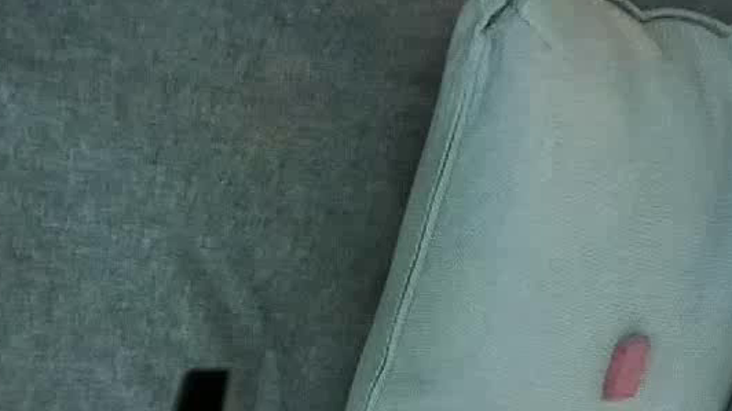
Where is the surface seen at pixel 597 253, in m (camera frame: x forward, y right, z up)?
(0.679, 0.153, -0.033)

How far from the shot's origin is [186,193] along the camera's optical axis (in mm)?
792

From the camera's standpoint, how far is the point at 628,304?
27.62 inches

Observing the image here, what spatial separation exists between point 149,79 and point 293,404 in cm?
35.0

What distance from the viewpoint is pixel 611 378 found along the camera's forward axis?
723mm

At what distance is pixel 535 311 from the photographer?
693mm

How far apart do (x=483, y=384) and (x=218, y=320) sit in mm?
264

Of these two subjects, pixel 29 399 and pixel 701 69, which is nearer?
pixel 701 69

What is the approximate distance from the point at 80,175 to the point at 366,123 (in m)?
0.22

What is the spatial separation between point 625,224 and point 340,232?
251 millimetres

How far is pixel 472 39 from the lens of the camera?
679mm

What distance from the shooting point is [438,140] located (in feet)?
2.38

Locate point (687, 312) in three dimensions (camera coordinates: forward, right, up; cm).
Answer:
(72.3, 22.7, -7.7)

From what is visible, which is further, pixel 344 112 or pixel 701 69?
pixel 344 112

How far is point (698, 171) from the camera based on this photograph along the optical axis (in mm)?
687

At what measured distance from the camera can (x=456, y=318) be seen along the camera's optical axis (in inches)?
28.18

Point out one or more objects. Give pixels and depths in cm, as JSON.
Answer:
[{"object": "pillow", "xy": [531, 264], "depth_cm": 67.9}, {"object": "bed", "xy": [91, 208], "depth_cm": 78.8}]

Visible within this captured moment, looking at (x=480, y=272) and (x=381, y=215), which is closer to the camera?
(x=480, y=272)
